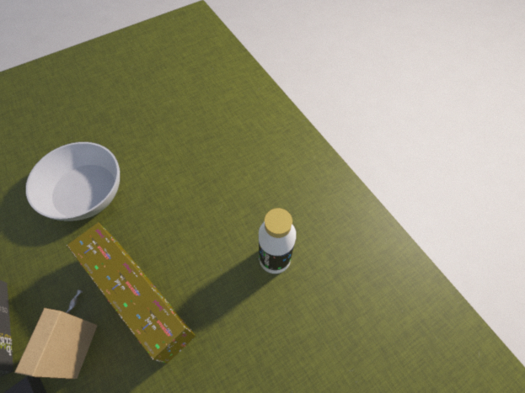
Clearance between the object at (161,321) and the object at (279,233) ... 12.0cm
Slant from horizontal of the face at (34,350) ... 0 degrees
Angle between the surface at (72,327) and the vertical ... 0 degrees
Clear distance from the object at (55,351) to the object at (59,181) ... 13.2cm
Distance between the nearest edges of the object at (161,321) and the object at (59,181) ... 4.1cm
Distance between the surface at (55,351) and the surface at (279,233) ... 26.1cm
